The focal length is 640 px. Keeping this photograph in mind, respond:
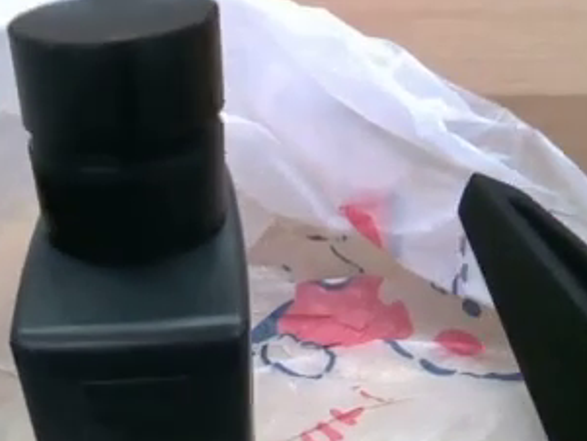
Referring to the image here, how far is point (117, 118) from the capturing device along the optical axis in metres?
0.08

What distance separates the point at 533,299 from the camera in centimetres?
10.7

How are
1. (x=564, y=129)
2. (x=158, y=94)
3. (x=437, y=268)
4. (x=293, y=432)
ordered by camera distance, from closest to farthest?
(x=158, y=94) < (x=293, y=432) < (x=437, y=268) < (x=564, y=129)

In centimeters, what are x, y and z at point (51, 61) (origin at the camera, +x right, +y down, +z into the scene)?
(-3.1, -2.0, 7.8)

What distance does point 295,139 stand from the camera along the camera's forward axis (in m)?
0.24

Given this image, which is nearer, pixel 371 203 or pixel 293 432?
pixel 293 432

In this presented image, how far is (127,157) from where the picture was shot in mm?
84

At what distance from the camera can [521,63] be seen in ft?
1.39

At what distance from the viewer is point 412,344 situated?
23.0cm

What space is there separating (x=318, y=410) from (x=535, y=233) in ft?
0.37

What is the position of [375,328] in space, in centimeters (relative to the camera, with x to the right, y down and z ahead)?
(2.8, 3.9, 23.5)

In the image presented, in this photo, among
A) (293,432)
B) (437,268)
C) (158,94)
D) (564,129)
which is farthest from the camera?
(564,129)

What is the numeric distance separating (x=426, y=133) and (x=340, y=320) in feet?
0.24

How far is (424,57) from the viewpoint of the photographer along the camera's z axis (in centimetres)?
42.4

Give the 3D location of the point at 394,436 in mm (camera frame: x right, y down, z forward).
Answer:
(29, 64, 197)

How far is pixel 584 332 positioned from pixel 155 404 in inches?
2.33

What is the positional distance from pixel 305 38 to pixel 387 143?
48 mm

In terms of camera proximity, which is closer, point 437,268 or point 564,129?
point 437,268

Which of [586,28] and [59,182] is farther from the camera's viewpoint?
[586,28]

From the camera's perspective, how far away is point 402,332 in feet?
0.77

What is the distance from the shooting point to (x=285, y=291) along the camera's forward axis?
0.811 ft

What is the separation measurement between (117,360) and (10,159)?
0.14 meters
